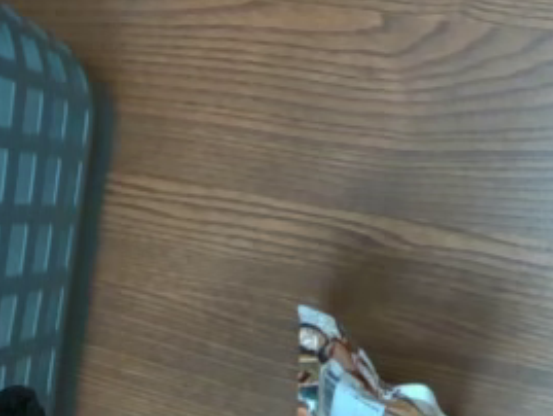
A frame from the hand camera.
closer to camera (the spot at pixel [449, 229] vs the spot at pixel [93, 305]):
spot at pixel [449, 229]
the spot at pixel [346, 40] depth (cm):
40.6
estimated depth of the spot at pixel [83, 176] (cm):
41.6
